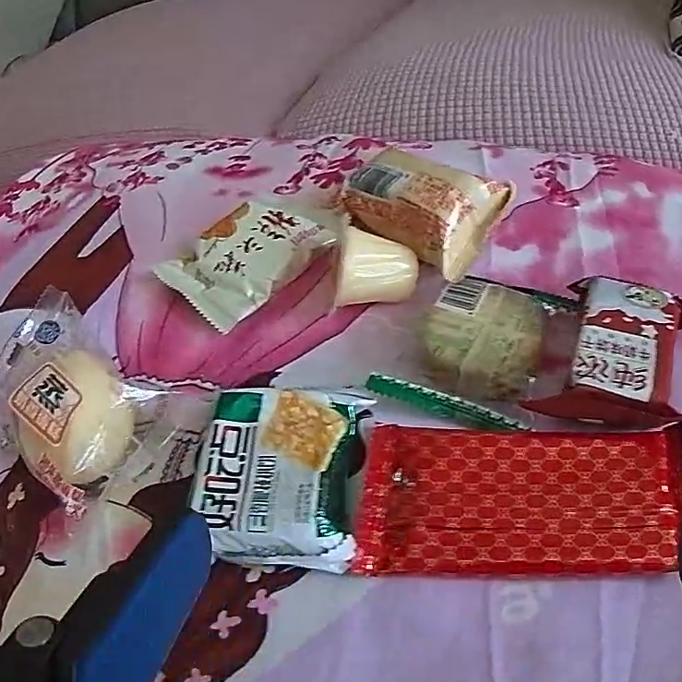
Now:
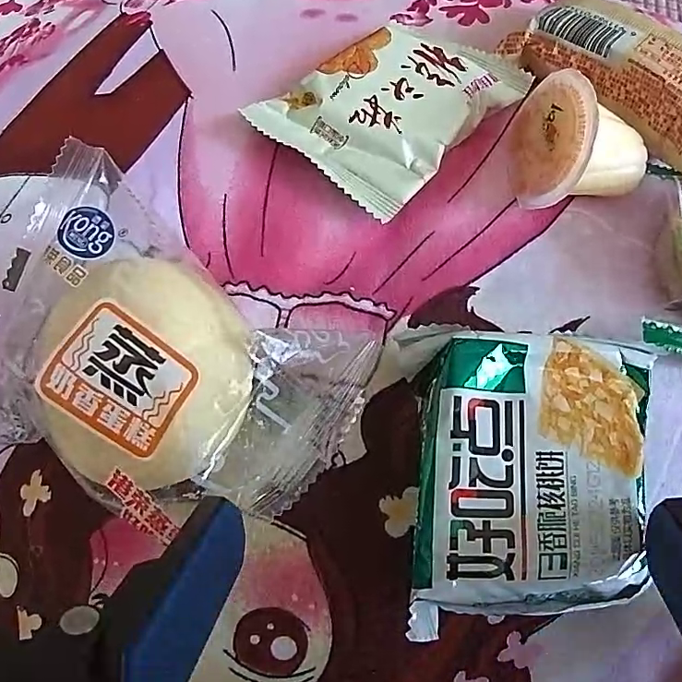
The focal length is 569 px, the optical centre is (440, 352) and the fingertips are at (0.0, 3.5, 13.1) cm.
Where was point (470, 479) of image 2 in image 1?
[217, 471]
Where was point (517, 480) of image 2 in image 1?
[245, 472]
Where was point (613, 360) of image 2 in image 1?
[323, 401]
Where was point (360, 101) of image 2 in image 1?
[221, 256]
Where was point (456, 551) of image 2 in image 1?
[202, 512]
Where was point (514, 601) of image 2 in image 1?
[245, 552]
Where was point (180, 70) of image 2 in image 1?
[130, 240]
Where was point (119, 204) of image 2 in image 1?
[66, 321]
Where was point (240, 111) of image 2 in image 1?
[153, 268]
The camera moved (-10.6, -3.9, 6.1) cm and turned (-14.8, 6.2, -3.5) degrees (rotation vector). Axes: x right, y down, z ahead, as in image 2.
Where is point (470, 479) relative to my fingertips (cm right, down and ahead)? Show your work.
Same point in image 1: (217, 471)
Lens distortion: large, but it mostly cancels out here
With the camera's turn undone = (217, 471) rotated by (14.8, -6.2, 3.5) degrees = (144, 308)
Disparity in x = 144 - 470 = -326 px
Pixels from centre = 144 - 440 = -296 px
Depth = (focal length × move right - pixels from centre × move ahead) / disparity = (569 × (-10.6) - (-296) × 6.1) / (-326) = (-6031.4 - (-1805.6)) / (-326) = -4225.8 / (-326) = 13.0 cm
Right of the camera = (x - centre x) × depth / focal length = (470 - 440) × 13.0 / 569 = 0.7 cm
Down from the camera = (y - centre y) × depth / focal length = (479 - 352) × 13.0 / 569 = 2.9 cm
Offset = (right, down, depth) - fingertips = (0.7, 2.9, 13.0) - (0.0, 3.5, 13.1) = (0.7, -0.6, -0.1) cm
If I closed now, would that point be between the fingertips? yes
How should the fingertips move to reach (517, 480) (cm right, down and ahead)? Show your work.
Same point in image 1: (245, 472)
Lens distortion: small
With the camera's turn undone = (245, 472) rotated by (14.8, -6.2, 3.5) degrees = (175, 311)
Disparity in x = 175 - 517 = -342 px
Pixels from centre = 175 - 440 = -265 px
Depth = (focal length × move right - pixels from centre × move ahead) / disparity = (569 × (-10.6) - (-265) × 6.1) / (-342) = (-6031.4 - (-1616.5)) / (-342) = -4414.9 / (-342) = 12.9 cm
Right of the camera = (x - centre x) × depth / focal length = (517 - 440) × 12.9 / 569 = 1.7 cm
Down from the camera = (y - centre y) × depth / focal length = (480 - 352) × 12.9 / 569 = 2.9 cm
Offset = (right, down, depth) - fingertips = (1.7, 2.9, 12.9) - (0.0, 3.5, 13.1) = (1.7, -0.6, -0.2) cm
If I closed now, would that point be between the fingertips? yes
